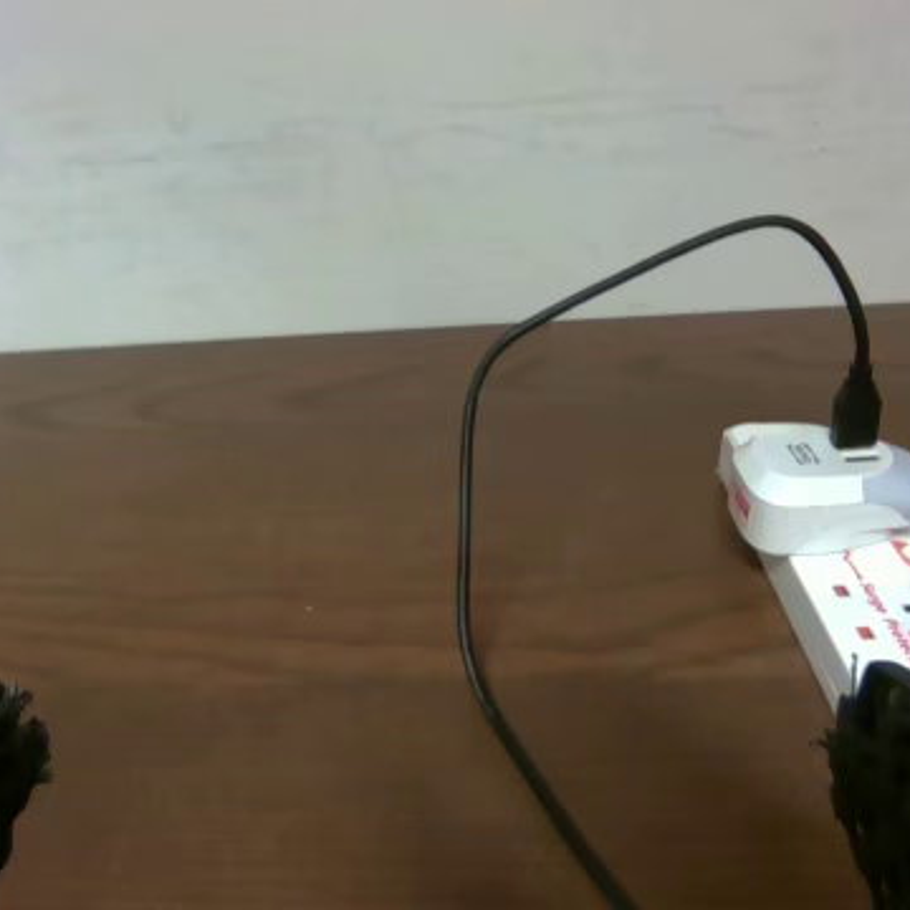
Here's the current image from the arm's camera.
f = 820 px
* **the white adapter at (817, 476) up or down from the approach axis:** Down
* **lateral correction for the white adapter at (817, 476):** Right
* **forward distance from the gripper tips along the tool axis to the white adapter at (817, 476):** 21.8 centimetres
